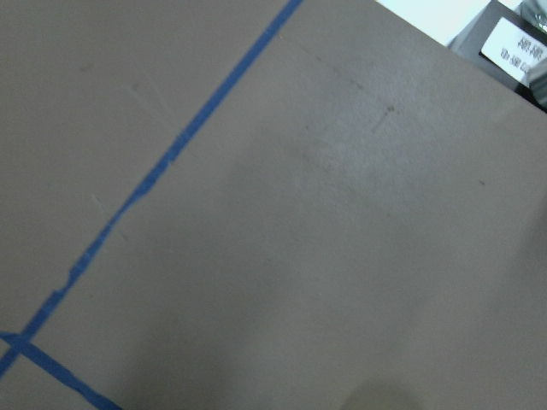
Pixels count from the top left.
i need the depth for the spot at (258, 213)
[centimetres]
32.5 centimetres

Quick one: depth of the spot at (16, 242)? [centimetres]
31.0 centimetres

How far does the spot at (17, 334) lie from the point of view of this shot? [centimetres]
30.1 centimetres

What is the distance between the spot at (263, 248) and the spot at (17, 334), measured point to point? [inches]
7.8 inches

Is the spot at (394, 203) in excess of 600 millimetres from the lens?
No

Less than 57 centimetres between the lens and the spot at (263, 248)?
Yes

